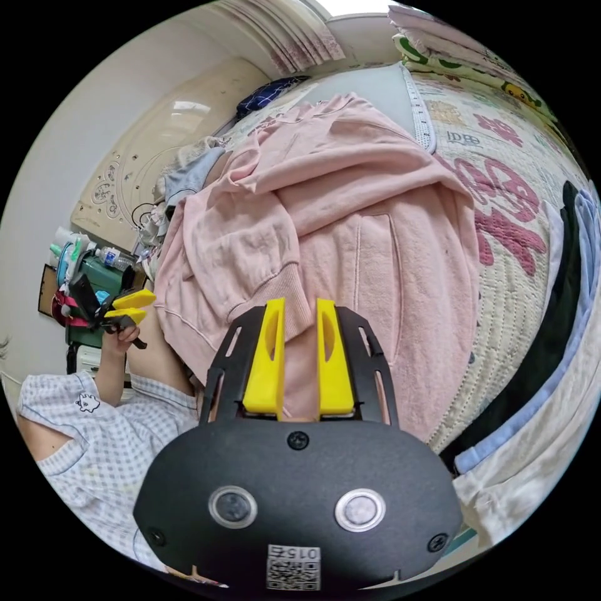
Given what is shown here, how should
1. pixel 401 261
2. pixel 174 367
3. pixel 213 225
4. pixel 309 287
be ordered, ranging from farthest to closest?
pixel 174 367 → pixel 213 225 → pixel 309 287 → pixel 401 261

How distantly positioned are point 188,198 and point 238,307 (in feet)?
1.988

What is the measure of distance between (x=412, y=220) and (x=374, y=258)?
3.74 inches

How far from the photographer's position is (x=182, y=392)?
649 millimetres

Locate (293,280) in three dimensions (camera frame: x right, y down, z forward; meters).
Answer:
(-0.012, -0.045, 0.306)

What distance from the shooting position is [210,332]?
38.8 centimetres

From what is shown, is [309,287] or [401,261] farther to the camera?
[309,287]

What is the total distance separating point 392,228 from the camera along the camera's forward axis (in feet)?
0.747

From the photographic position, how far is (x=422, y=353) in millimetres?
187

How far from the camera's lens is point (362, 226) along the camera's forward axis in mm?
248

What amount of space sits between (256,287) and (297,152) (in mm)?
412

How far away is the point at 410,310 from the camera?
197 millimetres

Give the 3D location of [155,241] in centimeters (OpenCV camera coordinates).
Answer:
(-98.7, -43.6, 91.0)

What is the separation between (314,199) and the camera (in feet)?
1.032

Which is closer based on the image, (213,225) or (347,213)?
(347,213)

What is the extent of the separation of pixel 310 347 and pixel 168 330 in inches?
21.04

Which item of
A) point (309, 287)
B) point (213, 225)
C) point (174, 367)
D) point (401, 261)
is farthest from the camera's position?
point (174, 367)

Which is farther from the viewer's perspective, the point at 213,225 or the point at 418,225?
the point at 213,225

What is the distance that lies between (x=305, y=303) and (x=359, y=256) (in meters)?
0.110

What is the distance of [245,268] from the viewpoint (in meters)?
0.380

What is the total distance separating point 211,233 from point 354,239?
1.512 ft

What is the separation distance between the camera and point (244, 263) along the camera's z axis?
384 millimetres

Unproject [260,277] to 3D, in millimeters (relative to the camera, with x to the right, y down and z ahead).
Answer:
(-83, -59, 351)
